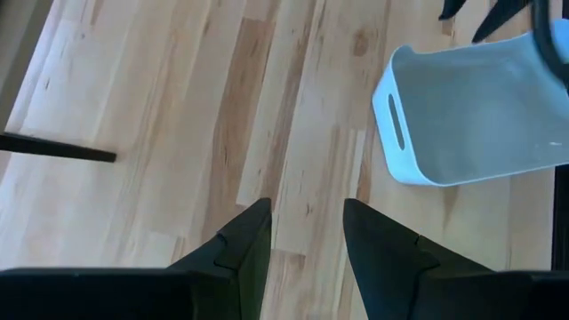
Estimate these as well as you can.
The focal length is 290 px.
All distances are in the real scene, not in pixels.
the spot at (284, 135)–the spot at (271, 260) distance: 5.7 in
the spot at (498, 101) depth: 13.8 in
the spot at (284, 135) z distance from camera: 13.5 in
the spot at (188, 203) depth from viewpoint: 13.0 in
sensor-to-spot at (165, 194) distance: 13.0 in
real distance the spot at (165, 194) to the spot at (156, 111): 3.9 in
